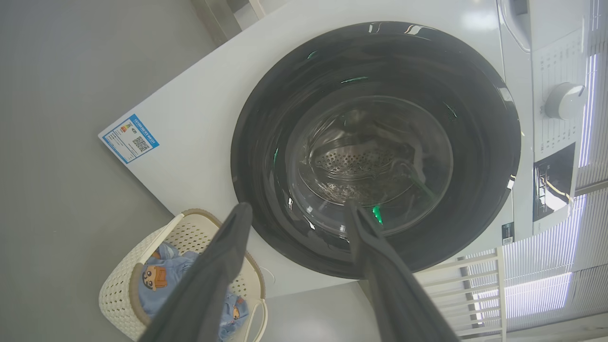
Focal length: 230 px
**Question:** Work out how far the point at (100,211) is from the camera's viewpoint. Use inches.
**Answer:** 16.9 inches.

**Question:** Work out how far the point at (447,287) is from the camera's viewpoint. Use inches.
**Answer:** 75.4 inches.

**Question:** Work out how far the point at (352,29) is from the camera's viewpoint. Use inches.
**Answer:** 11.7 inches.

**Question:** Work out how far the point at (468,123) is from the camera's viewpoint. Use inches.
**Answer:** 13.6 inches.

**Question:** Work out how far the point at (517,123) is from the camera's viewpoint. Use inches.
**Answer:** 12.9 inches.

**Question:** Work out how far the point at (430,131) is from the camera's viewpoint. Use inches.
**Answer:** 15.3 inches.

